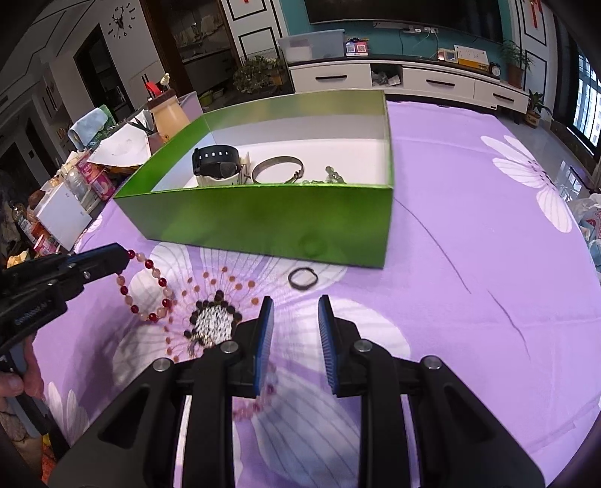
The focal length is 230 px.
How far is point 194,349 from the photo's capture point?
14.9 cm

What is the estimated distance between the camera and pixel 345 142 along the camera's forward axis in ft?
0.925

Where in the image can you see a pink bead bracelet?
[255, 405]

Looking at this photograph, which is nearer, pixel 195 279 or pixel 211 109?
pixel 195 279

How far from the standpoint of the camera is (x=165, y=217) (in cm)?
19.0

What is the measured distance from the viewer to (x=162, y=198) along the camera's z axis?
166mm

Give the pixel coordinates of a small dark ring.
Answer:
[303,279]

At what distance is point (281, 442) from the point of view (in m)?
0.099

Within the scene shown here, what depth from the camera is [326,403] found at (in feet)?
0.368

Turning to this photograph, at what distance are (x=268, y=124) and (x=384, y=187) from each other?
0.258 metres

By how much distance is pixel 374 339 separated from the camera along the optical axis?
13.2cm

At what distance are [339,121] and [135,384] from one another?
320 millimetres

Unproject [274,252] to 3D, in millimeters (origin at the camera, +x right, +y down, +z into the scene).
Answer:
(-17, 6, 182)

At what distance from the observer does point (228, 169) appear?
0.752 ft

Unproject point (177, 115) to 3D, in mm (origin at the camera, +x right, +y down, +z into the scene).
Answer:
(-230, -249, 352)

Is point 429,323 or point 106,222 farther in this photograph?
point 106,222

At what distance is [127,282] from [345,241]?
9.34 inches

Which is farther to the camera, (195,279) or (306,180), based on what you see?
(306,180)

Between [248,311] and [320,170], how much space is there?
0.171 metres
